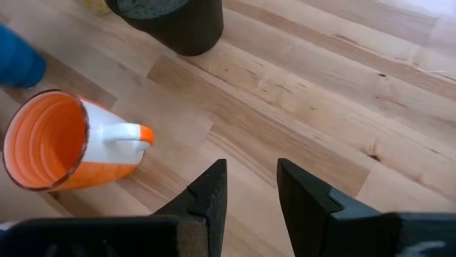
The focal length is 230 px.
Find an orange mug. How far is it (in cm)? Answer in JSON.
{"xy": [49, 143], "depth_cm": 23.0}
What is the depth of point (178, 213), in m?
0.06
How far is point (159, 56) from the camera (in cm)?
31.4
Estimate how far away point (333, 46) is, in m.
0.27
